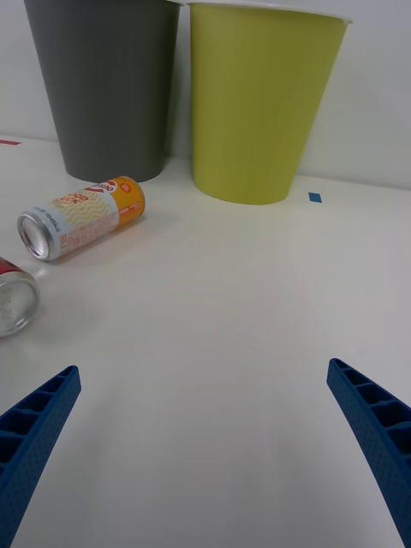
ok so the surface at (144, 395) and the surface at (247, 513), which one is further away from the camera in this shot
Looks like the surface at (144, 395).
